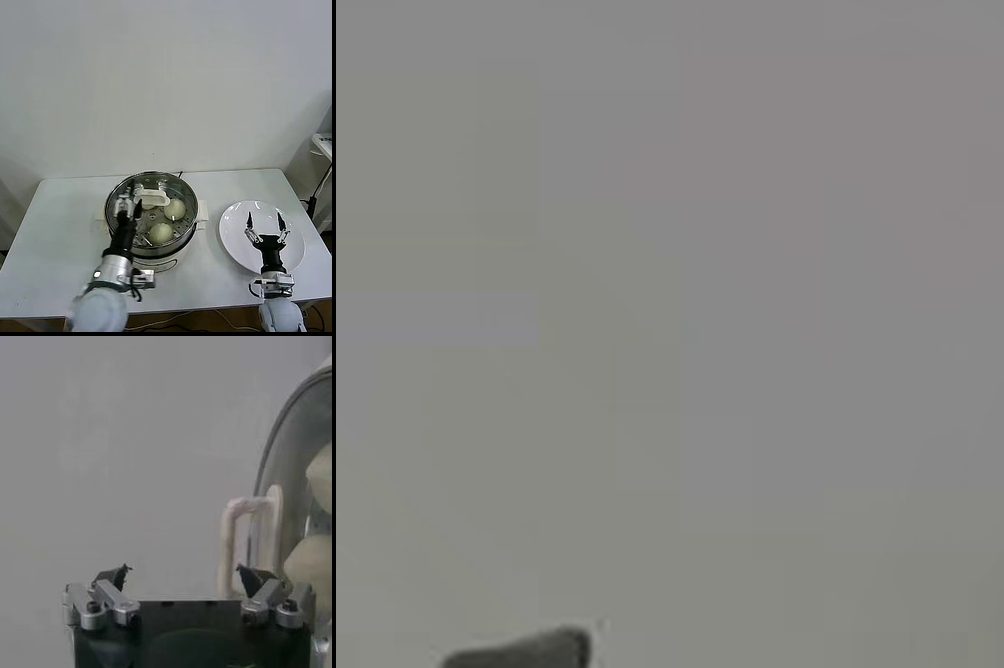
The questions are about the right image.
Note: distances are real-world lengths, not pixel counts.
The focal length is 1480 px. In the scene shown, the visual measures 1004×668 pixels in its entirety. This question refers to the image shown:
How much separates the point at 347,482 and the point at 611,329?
0.122m

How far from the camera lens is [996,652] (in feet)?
2.068

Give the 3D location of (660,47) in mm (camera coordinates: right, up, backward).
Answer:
(-2, 121, -629)

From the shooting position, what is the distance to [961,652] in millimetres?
629

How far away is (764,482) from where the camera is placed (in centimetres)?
62.5

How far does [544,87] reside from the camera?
62.3cm

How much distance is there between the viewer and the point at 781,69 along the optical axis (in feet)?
2.079

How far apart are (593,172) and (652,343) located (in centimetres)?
7.5

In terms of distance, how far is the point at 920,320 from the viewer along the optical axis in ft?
2.085

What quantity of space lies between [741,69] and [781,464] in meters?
0.169

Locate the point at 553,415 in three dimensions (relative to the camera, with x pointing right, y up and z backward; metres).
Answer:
(-0.046, -0.033, -0.618)

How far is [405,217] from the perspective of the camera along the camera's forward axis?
0.615 m

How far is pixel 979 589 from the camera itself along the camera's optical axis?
2.071ft

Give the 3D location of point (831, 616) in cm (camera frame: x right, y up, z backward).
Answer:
(7.0, -12.0, -62.5)

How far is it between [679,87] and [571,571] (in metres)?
0.207

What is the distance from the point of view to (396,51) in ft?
2.022

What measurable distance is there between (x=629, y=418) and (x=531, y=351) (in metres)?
0.049
